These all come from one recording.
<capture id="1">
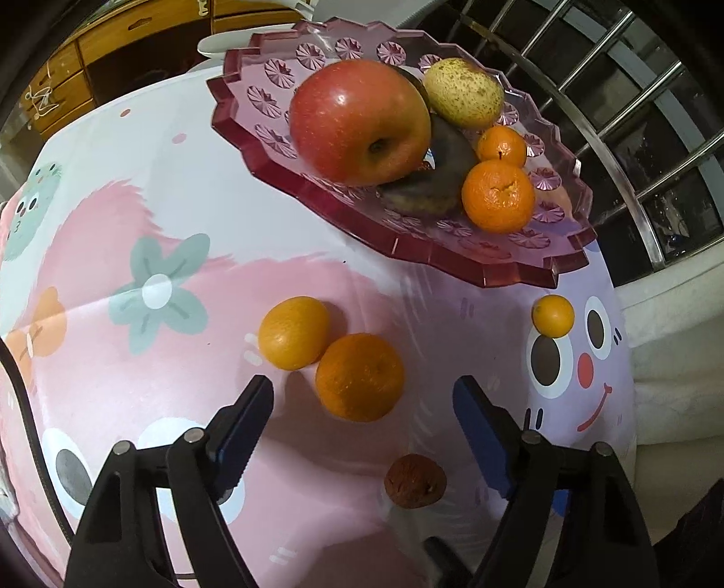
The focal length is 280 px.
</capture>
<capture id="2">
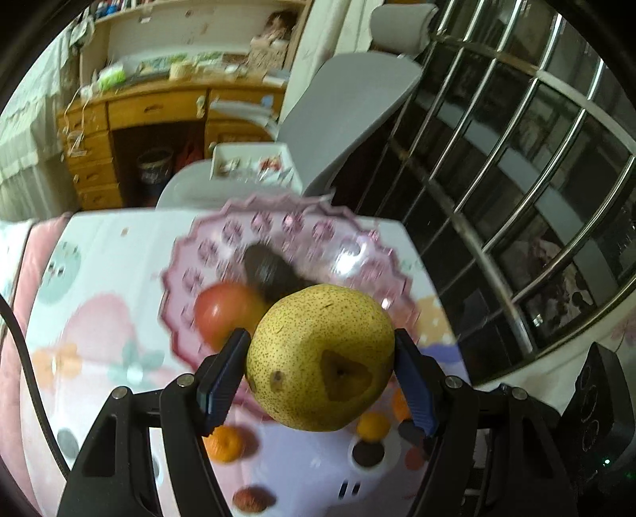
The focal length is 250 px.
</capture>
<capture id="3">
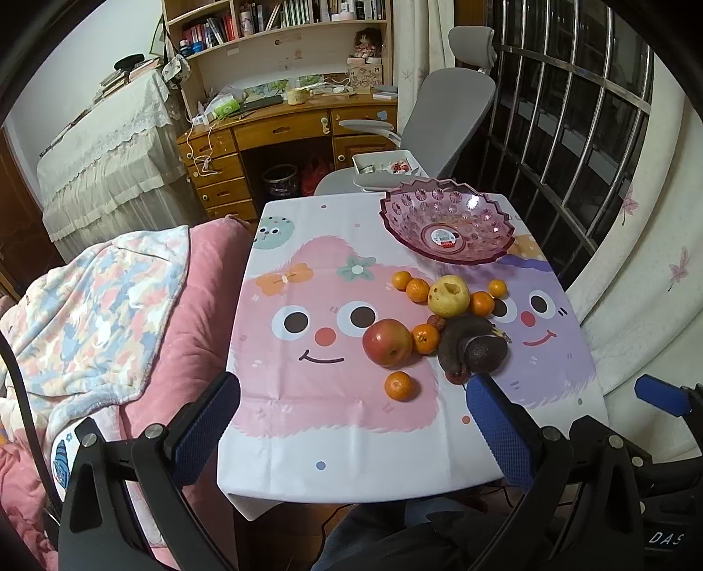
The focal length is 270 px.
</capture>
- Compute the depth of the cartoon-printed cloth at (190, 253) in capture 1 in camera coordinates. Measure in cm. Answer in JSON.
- {"answer_cm": 13.8}
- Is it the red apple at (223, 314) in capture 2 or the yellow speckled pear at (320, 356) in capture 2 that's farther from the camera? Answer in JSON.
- {"answer": "red apple"}
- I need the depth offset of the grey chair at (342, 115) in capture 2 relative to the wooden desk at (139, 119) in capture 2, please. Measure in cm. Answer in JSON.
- {"answer_cm": -23.4}
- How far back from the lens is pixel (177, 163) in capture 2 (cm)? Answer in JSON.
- {"answer_cm": 116.1}
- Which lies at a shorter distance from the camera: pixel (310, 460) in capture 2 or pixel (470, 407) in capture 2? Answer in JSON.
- {"answer": "pixel (470, 407) in capture 2"}
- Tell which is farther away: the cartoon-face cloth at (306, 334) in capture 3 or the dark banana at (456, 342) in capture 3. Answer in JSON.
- {"answer": "cartoon-face cloth"}
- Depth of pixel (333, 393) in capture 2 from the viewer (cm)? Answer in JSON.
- {"answer_cm": 8.7}
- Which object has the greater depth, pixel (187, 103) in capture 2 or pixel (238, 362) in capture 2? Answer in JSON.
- {"answer": "pixel (187, 103) in capture 2"}
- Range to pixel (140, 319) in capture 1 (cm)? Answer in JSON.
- {"answer_cm": 12.1}
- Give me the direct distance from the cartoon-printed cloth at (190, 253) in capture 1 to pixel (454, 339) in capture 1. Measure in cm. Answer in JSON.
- {"answer_cm": 16.6}
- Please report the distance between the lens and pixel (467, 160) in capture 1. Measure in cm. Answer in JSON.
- {"answer_cm": 16.9}
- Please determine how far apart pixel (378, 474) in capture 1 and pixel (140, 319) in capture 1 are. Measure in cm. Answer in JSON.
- {"answer_cm": 15.9}
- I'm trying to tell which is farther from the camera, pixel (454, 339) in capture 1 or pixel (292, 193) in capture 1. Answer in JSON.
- {"answer": "pixel (454, 339) in capture 1"}
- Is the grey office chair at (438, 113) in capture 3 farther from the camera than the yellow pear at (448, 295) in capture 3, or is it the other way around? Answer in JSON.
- {"answer": "grey office chair"}
